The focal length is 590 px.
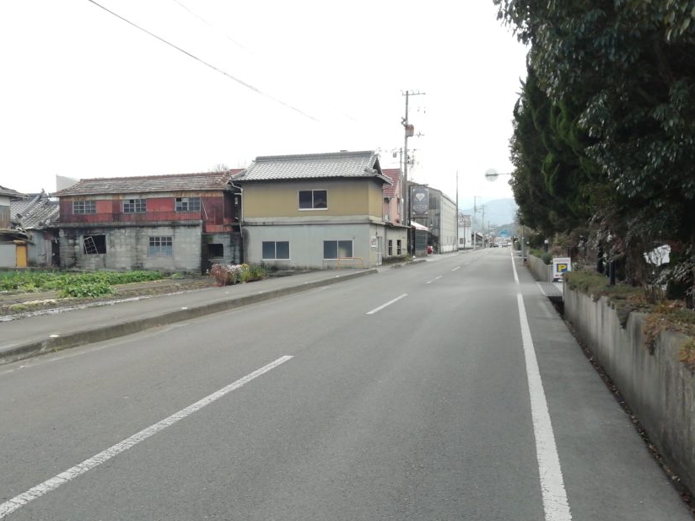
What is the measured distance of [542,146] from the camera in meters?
16.5

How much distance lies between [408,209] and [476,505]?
165ft

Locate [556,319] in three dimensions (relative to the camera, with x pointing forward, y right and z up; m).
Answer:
(13.23, 4.59, -1.32)

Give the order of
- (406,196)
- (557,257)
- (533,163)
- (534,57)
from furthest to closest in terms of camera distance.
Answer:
(406,196) > (557,257) > (533,163) > (534,57)

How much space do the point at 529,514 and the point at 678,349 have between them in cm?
176

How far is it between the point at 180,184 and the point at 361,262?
13.5 meters

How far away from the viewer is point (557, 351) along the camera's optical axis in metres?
9.29

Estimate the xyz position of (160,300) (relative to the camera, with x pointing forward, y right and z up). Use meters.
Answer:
(16.73, -5.41, -1.16)

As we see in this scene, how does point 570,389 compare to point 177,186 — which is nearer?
point 570,389

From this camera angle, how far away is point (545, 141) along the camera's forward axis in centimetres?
1266

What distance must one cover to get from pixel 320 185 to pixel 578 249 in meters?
19.3

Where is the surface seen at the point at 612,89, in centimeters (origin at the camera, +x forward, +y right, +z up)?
(595, 259, 167)

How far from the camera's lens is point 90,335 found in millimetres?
10081

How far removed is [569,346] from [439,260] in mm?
41669

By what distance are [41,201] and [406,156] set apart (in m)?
35.3

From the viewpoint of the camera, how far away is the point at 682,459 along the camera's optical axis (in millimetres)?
4257

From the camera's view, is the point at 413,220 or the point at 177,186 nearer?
the point at 177,186

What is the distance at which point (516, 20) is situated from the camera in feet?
20.3

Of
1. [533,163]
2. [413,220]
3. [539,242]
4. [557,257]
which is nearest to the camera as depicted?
[533,163]

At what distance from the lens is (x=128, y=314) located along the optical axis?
12.9 m

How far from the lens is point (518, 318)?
43.6 feet

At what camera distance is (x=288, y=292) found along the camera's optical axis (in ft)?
65.0
